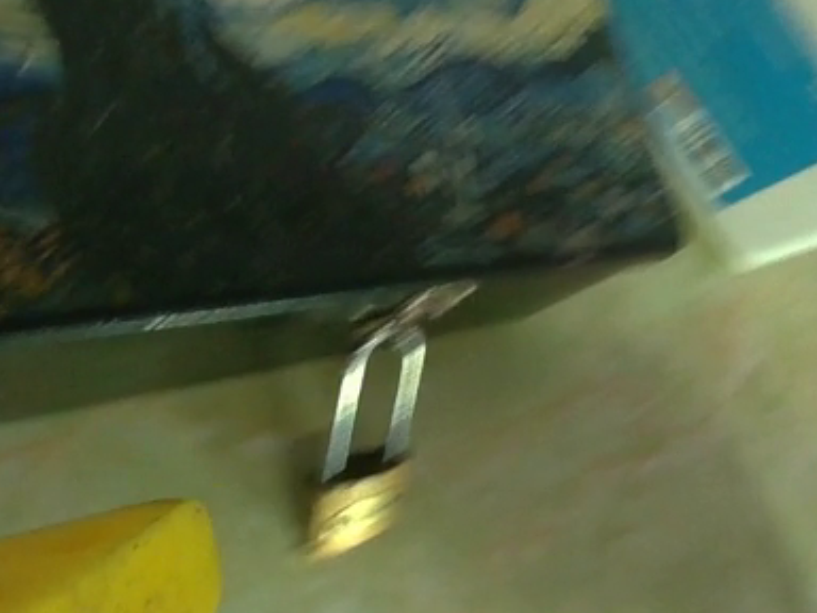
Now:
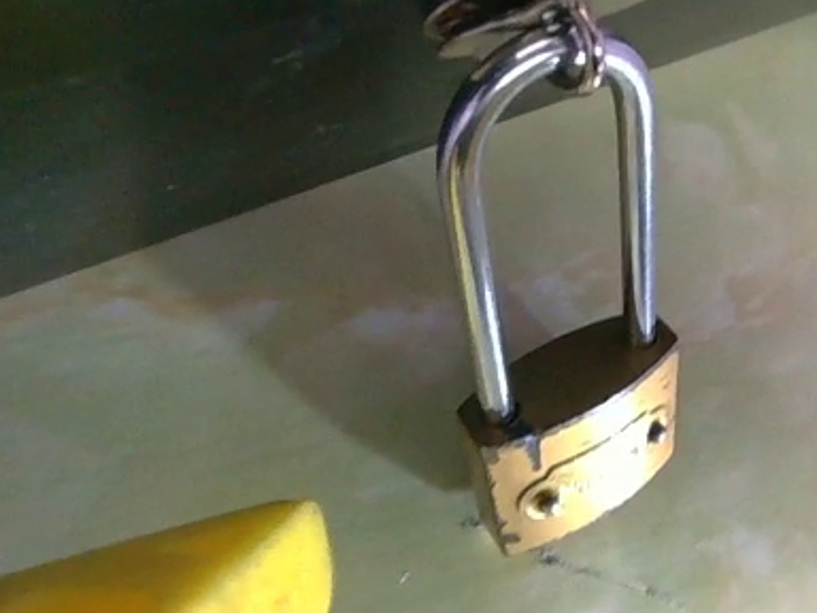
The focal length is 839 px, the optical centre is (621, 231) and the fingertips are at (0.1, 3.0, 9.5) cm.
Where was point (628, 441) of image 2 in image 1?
[381, 500]
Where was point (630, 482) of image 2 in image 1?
[373, 526]
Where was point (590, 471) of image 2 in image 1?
[358, 513]
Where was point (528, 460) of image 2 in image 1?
[334, 501]
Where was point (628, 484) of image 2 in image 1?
[372, 527]
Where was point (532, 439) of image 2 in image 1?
[341, 488]
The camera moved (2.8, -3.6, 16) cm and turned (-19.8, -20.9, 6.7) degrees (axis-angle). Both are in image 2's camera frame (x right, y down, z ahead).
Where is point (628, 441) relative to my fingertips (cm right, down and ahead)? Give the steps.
Same point in image 1: (381, 500)
Lens distortion: small
With the camera's turn undone = (381, 500) rotated by (19.8, 20.9, -6.7) degrees = (713, 202)
Parallax in y = 202 - 441 = -239 px
Pixels from centre = 202 - 231 = -29 px
Depth = (focal length · move down - pixels from centre · move ahead) / parallax = (839 · (-3.6) - (-29) · 16) / (-239) = (-3020.4 - (-464)) / (-239) = -2556.4 / (-239) = 10.7 cm
Right of the camera = (x - centre x) · depth / focal length = (628 - 621) · 10.7 / 839 = 0.1 cm
Down from the camera = (y - centre y) · depth / focal length = (441 - 231) · 10.7 / 839 = 2.7 cm
From the fingertips = (right, down, depth) - fingertips = (0.1, 2.7, 10.7) - (0.1, 3.0, 9.5) = (0.0, -0.3, 1.2) cm
Is that point where the fingertips would close? maybe
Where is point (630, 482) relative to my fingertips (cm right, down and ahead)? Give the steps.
Same point in image 1: (373, 526)
Lens distortion: small
With the camera's turn undone = (373, 526) rotated by (19.8, 20.9, -6.7) degrees = (710, 225)
Parallax in y = 225 - 482 = -257 px
Pixels from centre = 225 - 231 = -6 px
Depth = (focal length · move down - pixels from centre · move ahead) / parallax = (839 · (-3.6) - (-6) · 16) / (-257) = (-3020.4 - (-96)) / (-257) = -2924.4 / (-257) = 11.4 cm
Right of the camera = (x - centre x) · depth / focal length = (630 - 621) · 11.4 / 839 = 0.1 cm
Down from the camera = (y - centre y) · depth / focal length = (482 - 231) · 11.4 / 839 = 3.4 cm
From the fingertips = (right, down, depth) - fingertips = (0.1, 3.4, 11.4) - (0.1, 3.0, 9.5) = (0.0, 0.4, 1.9) cm
Is that point where the fingertips would close? maybe
